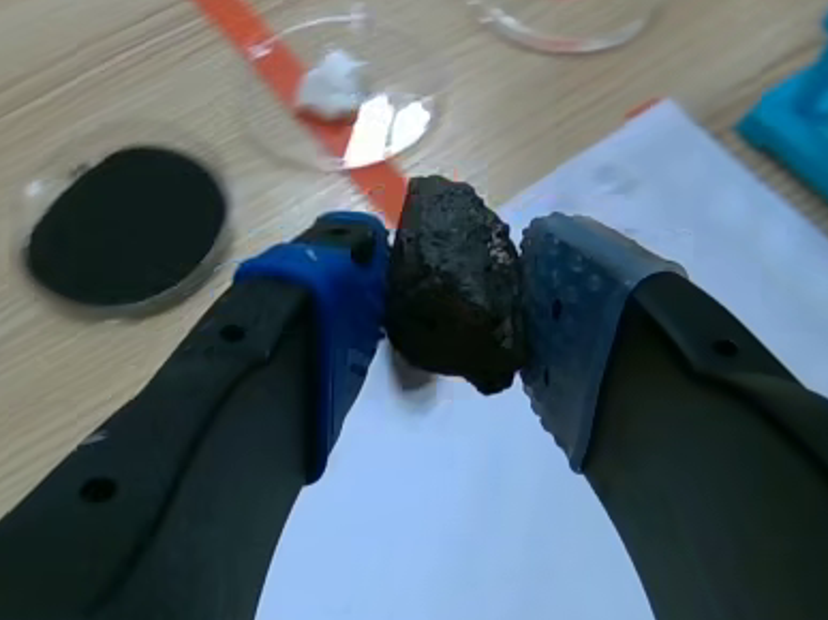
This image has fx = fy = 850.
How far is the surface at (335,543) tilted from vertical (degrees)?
89
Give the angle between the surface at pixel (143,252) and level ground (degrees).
2
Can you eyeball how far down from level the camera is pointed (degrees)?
63
